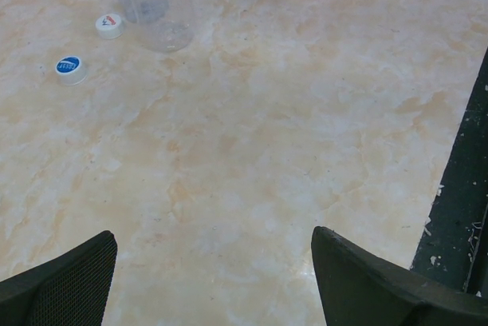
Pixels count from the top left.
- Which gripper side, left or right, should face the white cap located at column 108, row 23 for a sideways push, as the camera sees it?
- left
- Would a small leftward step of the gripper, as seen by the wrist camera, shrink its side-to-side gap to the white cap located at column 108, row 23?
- yes
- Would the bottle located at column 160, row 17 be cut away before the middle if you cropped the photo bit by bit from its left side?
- yes
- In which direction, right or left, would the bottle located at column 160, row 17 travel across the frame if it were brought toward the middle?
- right
